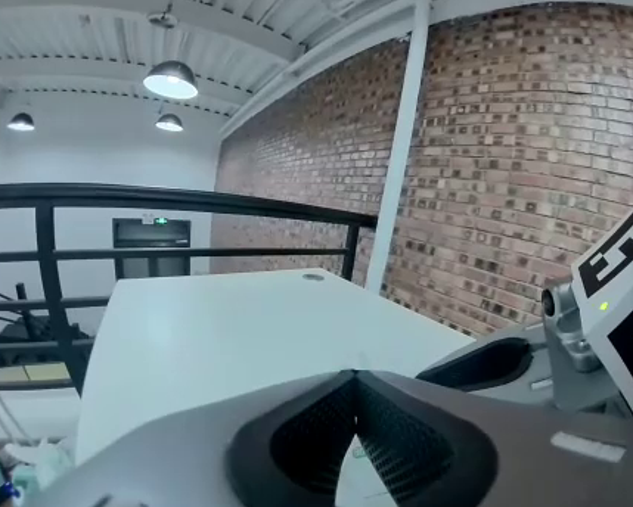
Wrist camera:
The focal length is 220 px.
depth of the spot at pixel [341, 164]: 5.5 feet.
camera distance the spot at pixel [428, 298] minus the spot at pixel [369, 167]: -1.2 feet.
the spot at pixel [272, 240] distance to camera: 8.7 feet.
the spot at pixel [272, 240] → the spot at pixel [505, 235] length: 7.6 feet.
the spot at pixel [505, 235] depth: 2.6 feet.
